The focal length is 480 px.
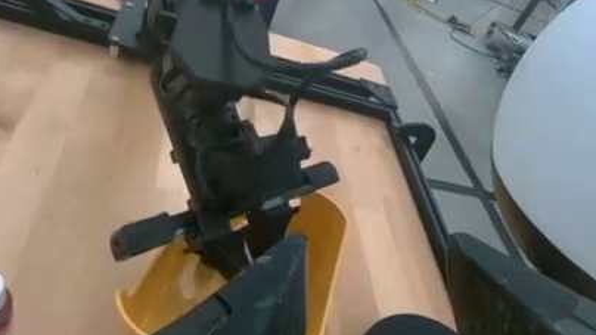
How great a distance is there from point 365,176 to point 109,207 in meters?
0.331

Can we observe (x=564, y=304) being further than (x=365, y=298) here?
No

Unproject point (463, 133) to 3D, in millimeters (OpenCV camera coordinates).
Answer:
(1011, -205, 2857)

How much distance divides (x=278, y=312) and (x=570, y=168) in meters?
0.199

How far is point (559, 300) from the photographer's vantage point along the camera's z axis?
0.068 meters

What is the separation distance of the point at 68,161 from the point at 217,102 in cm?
24.4

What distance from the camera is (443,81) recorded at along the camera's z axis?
11.010 feet

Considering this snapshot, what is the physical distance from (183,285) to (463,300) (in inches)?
14.55

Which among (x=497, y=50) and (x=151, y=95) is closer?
(x=151, y=95)

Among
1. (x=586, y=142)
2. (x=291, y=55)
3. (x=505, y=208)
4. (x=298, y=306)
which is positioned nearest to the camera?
(x=298, y=306)

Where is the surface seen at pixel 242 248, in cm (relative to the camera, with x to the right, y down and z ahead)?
(-4.1, 6.2, 36.4)

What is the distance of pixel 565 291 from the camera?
7.1 cm

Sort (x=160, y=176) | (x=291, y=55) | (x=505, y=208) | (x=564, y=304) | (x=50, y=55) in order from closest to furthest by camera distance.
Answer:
(x=564, y=304), (x=505, y=208), (x=160, y=176), (x=50, y=55), (x=291, y=55)

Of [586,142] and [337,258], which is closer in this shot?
[586,142]

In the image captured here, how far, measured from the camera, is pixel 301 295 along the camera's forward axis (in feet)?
0.313

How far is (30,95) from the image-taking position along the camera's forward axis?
0.541 metres

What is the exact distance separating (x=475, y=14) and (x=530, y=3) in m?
0.480

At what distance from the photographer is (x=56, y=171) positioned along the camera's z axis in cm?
47.6

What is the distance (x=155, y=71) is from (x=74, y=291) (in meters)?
0.189

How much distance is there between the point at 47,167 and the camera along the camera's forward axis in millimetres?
475

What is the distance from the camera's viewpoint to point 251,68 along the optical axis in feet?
0.992

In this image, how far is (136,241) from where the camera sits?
312 millimetres

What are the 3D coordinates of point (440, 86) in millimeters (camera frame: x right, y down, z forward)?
(990, -560, 3276)
